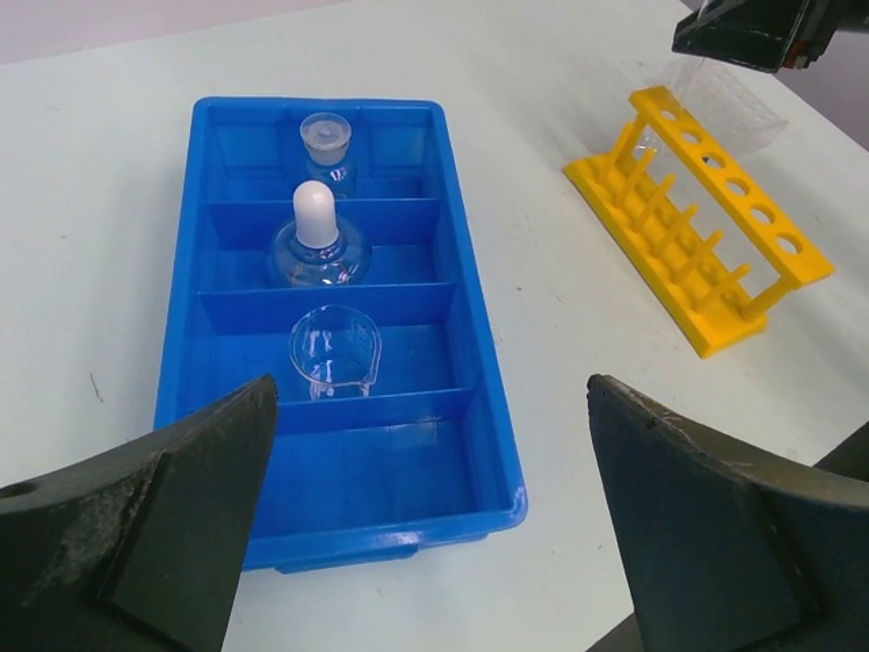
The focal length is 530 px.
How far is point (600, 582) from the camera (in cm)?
35.4
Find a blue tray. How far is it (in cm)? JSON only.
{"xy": [397, 472], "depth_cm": 36.5}
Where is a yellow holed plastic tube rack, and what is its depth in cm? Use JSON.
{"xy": [701, 292], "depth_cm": 47.5}
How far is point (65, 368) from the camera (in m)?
0.37
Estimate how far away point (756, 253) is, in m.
0.53
